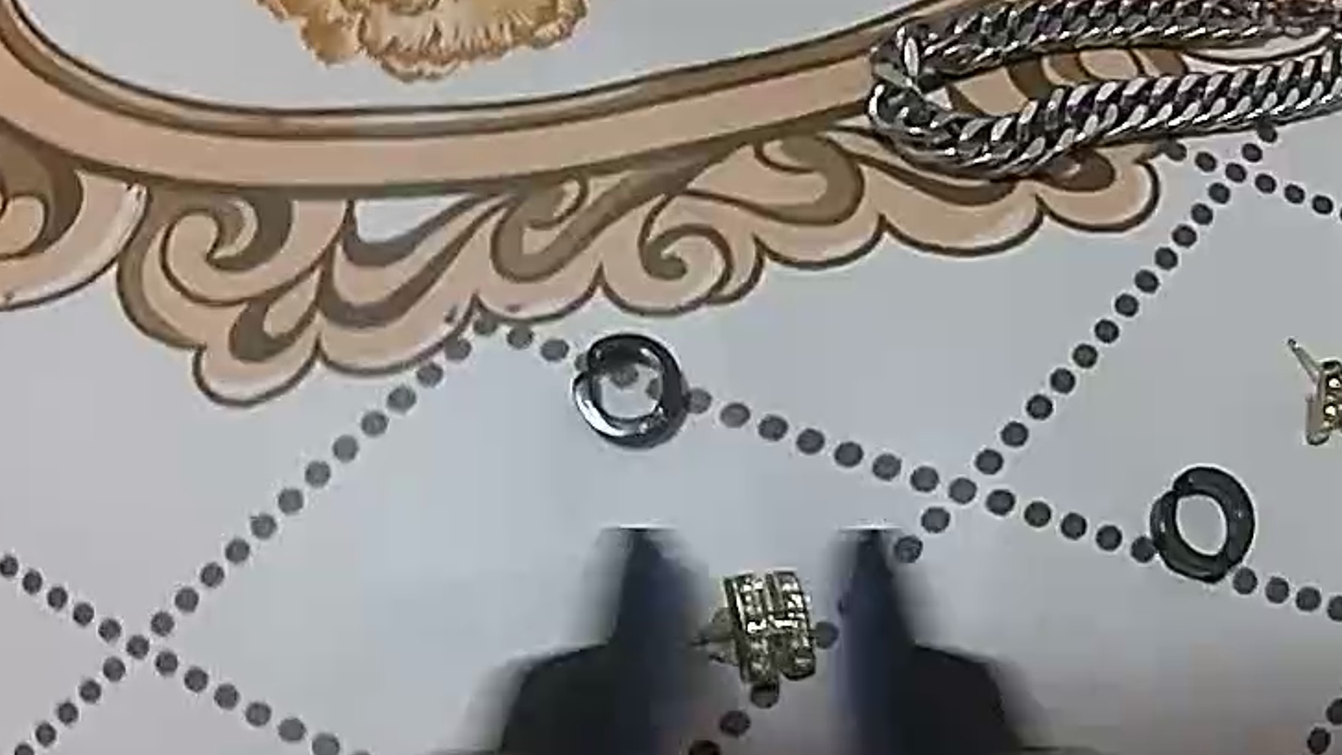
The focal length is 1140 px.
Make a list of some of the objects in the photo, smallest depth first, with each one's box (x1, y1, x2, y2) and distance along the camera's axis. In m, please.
gold earring: [698, 570, 818, 687], 0.127 m
black ring: [572, 332, 689, 449], 0.138 m

